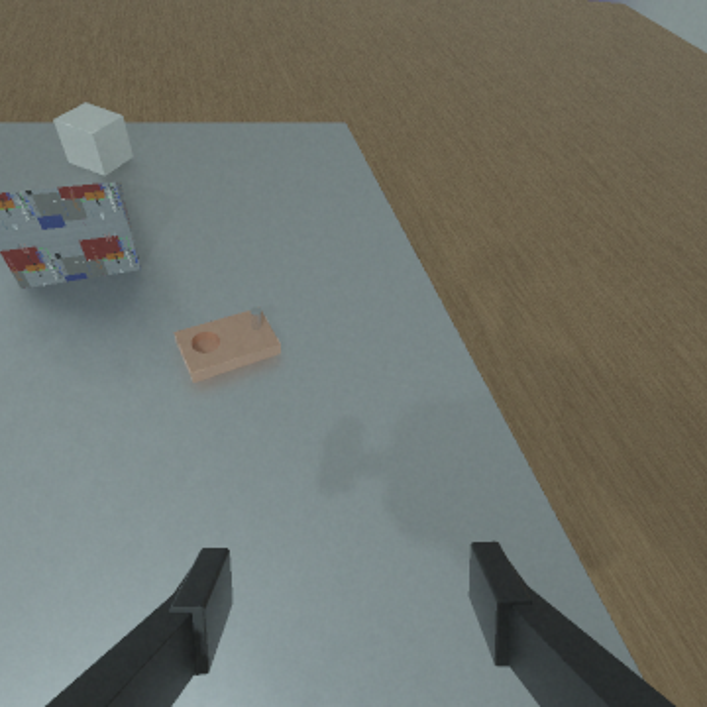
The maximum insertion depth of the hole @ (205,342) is 9 mm.
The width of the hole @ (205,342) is 22 mm.
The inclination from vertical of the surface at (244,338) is 89 deg.
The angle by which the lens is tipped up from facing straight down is 39 deg.
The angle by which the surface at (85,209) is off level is 90 deg.
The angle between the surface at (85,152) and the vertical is 0 deg.
